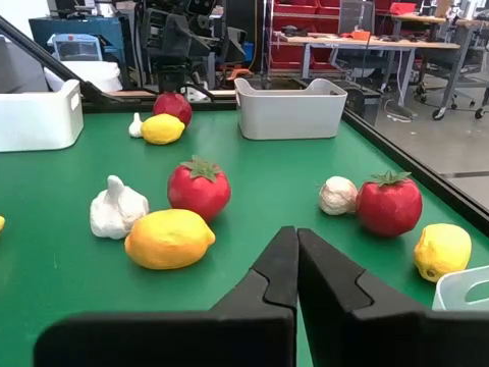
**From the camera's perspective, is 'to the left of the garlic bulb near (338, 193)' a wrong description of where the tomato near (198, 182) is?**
no

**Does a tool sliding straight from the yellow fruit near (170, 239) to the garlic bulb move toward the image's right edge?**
yes

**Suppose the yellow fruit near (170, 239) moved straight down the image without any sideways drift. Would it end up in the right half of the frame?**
no

